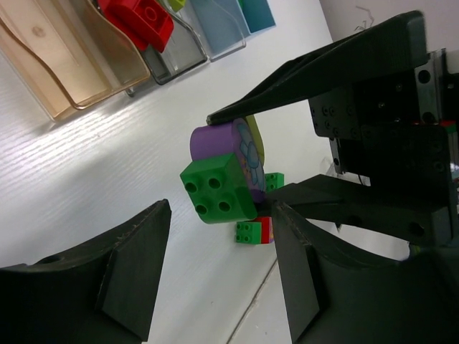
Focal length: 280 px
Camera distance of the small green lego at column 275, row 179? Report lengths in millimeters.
From the look of it, the small green lego at column 275, row 179 is 453mm from the camera.

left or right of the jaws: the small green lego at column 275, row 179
The small green lego at column 275, row 179 is positioned to the gripper's right.

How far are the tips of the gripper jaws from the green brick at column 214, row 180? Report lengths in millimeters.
The green brick at column 214, row 180 lies roughly 22mm from the fingertips.

